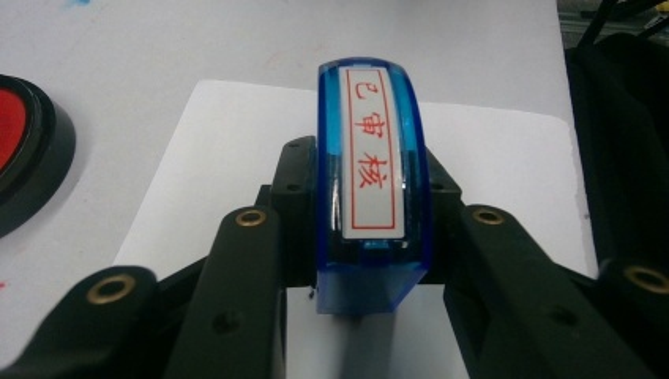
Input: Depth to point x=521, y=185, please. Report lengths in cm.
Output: roughly 11.7 cm
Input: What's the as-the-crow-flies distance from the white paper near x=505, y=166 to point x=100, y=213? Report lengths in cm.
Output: roughly 14.2 cm
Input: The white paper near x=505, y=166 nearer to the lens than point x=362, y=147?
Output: no
